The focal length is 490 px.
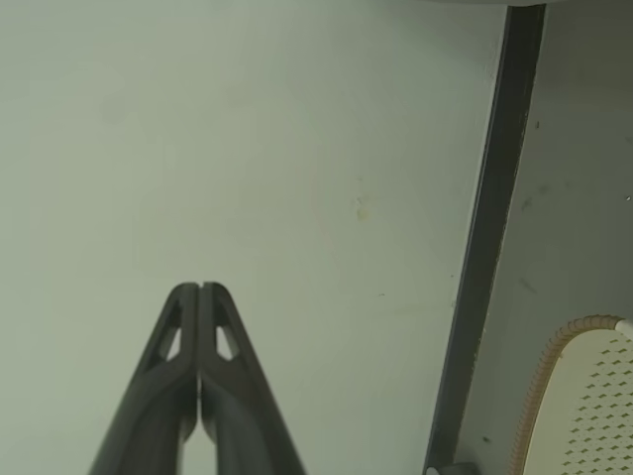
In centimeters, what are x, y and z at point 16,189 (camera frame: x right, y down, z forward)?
(-33.8, -5.7, 51.1)

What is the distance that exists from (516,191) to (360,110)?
0.252 metres

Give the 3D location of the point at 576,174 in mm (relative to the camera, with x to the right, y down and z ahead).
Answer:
(295, -71, 637)

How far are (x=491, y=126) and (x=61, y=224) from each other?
54.8 centimetres

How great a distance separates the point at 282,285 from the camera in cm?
66.7

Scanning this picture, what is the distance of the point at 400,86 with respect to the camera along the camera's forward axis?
0.627 meters

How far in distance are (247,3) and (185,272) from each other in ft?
1.028

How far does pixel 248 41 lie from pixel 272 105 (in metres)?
0.074

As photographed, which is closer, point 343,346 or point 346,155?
point 346,155

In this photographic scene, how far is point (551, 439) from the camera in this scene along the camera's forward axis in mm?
507

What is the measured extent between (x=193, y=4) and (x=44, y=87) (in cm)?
18.0

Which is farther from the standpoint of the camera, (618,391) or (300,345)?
(300,345)

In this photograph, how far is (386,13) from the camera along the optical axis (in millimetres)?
591

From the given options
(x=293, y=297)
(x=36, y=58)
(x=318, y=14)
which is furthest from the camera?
(x=293, y=297)

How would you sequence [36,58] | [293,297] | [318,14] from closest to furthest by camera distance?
[36,58] < [318,14] < [293,297]

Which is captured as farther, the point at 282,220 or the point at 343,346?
the point at 343,346

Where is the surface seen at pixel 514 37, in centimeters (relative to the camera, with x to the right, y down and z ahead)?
(22.9, -23.4, 65.2)

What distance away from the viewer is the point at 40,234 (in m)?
0.536

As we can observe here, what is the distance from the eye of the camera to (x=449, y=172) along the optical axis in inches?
27.21

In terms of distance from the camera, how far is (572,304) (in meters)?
0.648

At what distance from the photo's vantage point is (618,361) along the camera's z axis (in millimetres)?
488

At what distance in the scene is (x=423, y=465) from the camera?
2.878 ft

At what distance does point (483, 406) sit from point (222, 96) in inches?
23.96
